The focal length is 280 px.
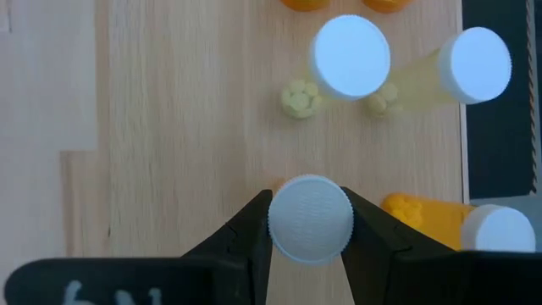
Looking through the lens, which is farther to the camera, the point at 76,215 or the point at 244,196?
the point at 76,215

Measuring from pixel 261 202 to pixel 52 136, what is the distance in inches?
5.85

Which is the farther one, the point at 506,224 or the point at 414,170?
the point at 414,170

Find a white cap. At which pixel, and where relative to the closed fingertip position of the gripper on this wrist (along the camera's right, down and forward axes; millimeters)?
(311, 218), offset (0, 1, -26)

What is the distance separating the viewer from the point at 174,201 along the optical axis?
0.134 metres

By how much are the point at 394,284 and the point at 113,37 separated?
0.493ft

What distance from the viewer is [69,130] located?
164 mm

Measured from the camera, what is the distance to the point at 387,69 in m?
0.087

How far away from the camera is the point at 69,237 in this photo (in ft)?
0.534

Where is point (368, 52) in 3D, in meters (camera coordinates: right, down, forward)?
(0.029, -0.032, 0.086)

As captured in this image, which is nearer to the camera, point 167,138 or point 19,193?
point 167,138

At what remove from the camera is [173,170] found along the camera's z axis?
0.439ft

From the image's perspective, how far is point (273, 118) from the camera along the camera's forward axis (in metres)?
0.144

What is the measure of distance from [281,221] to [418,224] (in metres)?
0.083

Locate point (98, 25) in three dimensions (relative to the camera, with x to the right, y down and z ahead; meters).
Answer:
(-0.109, -0.079, 0.168)

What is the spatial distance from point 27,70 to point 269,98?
145mm

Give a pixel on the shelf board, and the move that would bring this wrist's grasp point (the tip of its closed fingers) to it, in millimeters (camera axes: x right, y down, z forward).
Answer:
(169, 127), offset (-62, -31, 25)

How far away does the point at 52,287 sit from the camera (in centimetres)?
3.6

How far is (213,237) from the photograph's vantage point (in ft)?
0.219
